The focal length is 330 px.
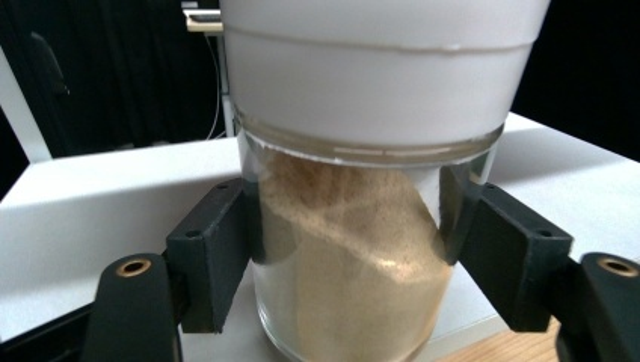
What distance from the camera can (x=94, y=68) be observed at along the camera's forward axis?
62.66 inches

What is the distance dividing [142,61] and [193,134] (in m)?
0.467

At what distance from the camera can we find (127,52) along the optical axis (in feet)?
5.358

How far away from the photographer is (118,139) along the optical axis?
1.788 m

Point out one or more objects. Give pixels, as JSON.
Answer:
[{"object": "jar", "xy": [350, 288]}, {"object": "white shelf", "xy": [92, 211]}]

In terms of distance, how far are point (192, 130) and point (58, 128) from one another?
0.815m

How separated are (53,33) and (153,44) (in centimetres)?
48.6

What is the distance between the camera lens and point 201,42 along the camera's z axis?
1.760 m

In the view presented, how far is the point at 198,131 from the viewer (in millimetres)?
1952

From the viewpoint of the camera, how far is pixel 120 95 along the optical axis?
1691 mm

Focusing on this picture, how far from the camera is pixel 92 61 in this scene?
157.8 cm

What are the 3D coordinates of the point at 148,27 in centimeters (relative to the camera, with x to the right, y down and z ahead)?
(-85.9, -76.9, 162.8)

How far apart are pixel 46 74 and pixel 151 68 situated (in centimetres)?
66.7

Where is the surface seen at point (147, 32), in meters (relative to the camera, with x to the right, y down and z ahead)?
(-0.871, -0.750, 1.635)

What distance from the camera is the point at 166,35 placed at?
167.8 centimetres
